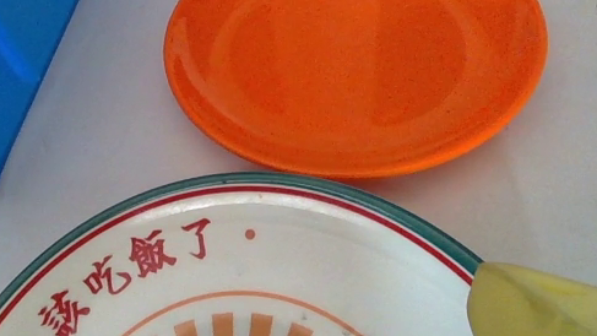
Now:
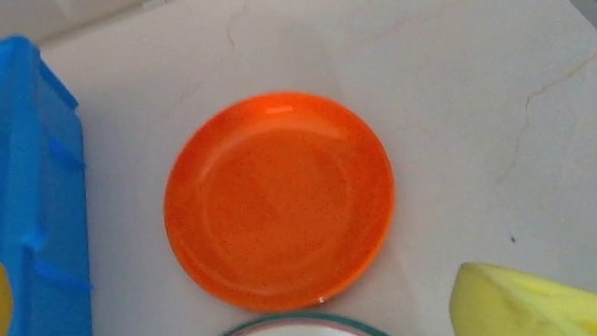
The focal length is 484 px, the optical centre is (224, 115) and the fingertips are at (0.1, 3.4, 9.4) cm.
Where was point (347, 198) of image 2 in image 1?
[455, 67]
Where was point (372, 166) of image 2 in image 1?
[512, 37]
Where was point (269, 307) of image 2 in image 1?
[278, 161]
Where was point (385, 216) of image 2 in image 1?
[511, 102]
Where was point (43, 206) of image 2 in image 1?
out of view
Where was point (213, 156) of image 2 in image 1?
out of view
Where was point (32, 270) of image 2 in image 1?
out of view
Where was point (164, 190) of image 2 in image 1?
out of view
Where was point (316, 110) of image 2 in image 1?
out of view
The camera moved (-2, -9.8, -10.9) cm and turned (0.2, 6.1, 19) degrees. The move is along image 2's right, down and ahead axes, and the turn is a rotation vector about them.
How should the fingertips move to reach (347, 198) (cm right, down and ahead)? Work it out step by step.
Match in image 1: (455, 67)
Lens distortion: small
Corrected for the turn = (455, 67) rotated by (-0.2, -6.1, -19) degrees = (369, 9)
Shift in y = 9 - 198 = -189 px
Pixels from centre = 9 - 115 = -106 px
Depth = (focal length * move down - pixels from centre * move ahead) / shift = (484 * (-9.8) - (-106) * (-10.9)) / (-189) = (-4743.2 - 1155.4) / (-189) = -5898.6 / (-189) = 31.2 cm
Right of the camera = (x - centre x) * depth / focal length = (347 - 224) * 31.2 / 484 = 7.9 cm
Down from the camera = (y - centre y) * depth / focal length = (198 - 115) * 31.2 / 484 = 5.4 cm
From the fingertips = (right, down, depth) - fingertips = (7.9, 5.4, 31.2) - (0.1, 3.4, 9.4) = (7.8, 2.0, 21.8) cm
If I closed now, would that point be between the fingertips? no
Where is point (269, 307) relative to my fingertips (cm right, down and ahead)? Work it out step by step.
Match in image 1: (278, 161)
Lens distortion: small
Corrected for the turn = (278, 161) rotated by (-0.2, -6.1, -19) degrees = (239, 151)
Shift in y = 151 - 307 = -156 px
Pixels from centre = 151 - 115 = 36 px
Depth = (focal length * move down - pixels from centre * move ahead) / shift = (484 * (-9.8) - 36 * (-10.9)) / (-156) = (-4743.2 - (-392.4)) / (-156) = -4350.8 / (-156) = 27.9 cm
Right of the camera = (x - centre x) * depth / focal length = (269 - 224) * 27.9 / 484 = 2.6 cm
Down from the camera = (y - centre y) * depth / focal length = (307 - 115) * 27.9 / 484 = 11.1 cm
From the fingertips = (right, down, depth) - fingertips = (2.6, 11.1, 27.9) - (0.1, 3.4, 9.4) = (2.5, 7.7, 18.5) cm
If I closed now, would that point be between the fingertips? no
